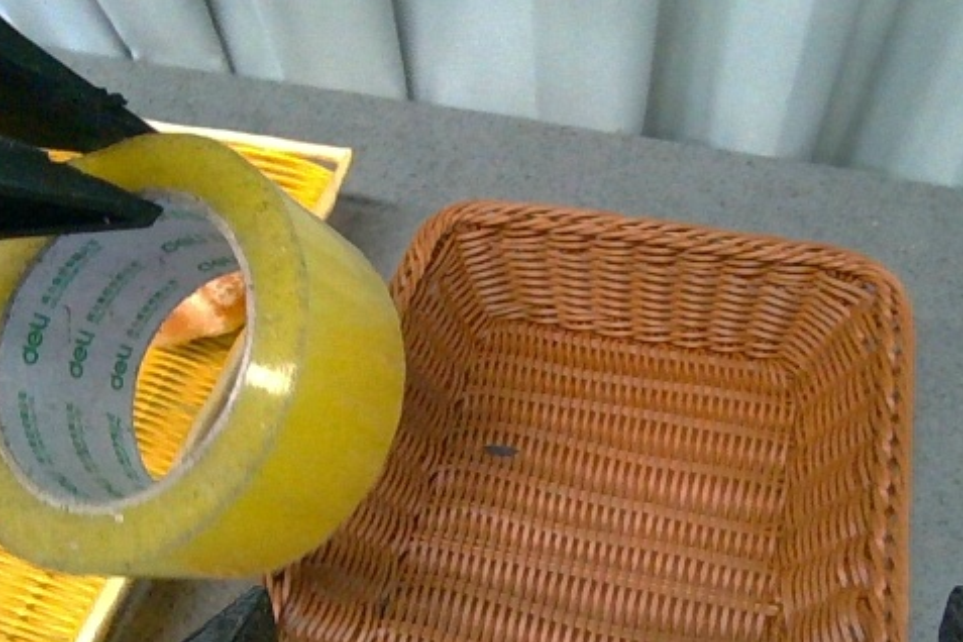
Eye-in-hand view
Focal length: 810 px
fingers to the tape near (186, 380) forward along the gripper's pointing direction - 31.4 cm
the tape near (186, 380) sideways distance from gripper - Left by 19.5 cm
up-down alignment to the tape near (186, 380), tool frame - Down by 12.7 cm
